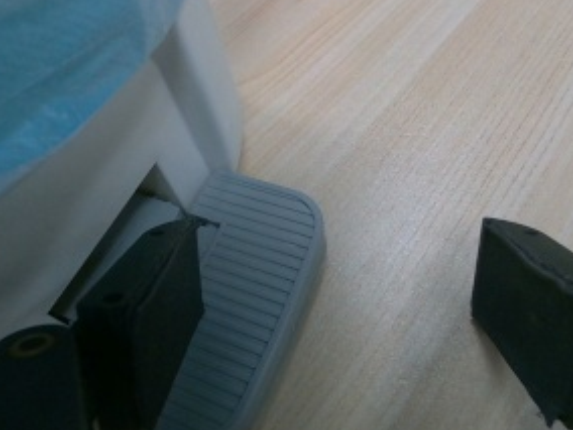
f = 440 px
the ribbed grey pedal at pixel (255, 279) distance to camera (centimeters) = 11.4
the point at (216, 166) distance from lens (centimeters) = 13.4
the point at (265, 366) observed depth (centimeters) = 10.2
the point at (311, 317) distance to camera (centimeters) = 11.5
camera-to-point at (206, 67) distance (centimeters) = 11.4
